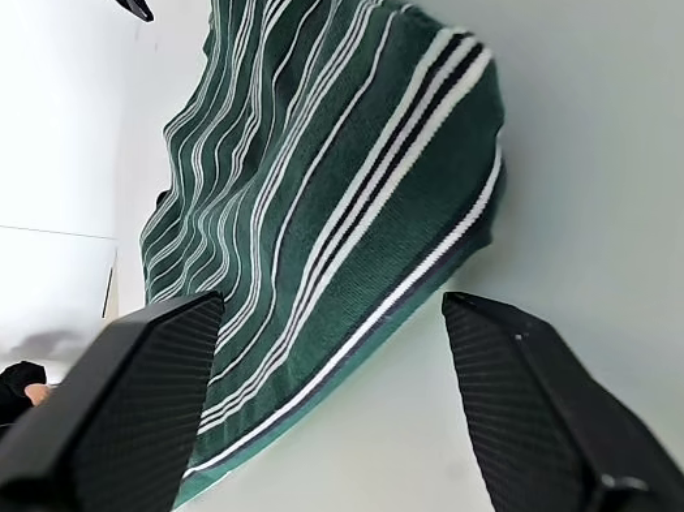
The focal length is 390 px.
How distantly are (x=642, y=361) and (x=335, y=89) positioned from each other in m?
0.107

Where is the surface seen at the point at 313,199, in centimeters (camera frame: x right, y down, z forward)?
(-0.9, -1.7, 12.4)

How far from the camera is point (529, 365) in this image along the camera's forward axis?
61 mm

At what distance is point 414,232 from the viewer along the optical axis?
91 mm

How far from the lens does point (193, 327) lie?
0.083 metres

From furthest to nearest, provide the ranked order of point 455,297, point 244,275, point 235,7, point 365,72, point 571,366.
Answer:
1. point 235,7
2. point 244,275
3. point 365,72
4. point 455,297
5. point 571,366

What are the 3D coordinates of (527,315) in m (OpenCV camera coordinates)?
(0.034, 0.011, 0.072)

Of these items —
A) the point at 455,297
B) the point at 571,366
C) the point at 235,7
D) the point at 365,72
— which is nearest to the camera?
the point at 571,366

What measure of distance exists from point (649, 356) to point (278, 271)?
10.6 centimetres

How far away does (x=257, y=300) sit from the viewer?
6.19 inches

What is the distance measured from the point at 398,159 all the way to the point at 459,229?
0.023 m

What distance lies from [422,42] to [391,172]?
0.097 feet

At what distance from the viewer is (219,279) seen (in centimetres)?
19.5

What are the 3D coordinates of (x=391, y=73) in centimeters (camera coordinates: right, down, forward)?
(1.2, -4.5, 10.1)

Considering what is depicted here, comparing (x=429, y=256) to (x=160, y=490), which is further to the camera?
(x=429, y=256)

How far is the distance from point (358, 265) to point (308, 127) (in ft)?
0.192

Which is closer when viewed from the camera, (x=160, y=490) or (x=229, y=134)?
(x=160, y=490)

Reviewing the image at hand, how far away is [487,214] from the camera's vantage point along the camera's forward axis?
8.6cm

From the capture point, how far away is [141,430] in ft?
0.204

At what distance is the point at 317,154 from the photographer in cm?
12.6

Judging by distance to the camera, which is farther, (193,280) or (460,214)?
(193,280)

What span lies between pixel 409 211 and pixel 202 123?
0.671 ft

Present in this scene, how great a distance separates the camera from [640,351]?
0.236 ft
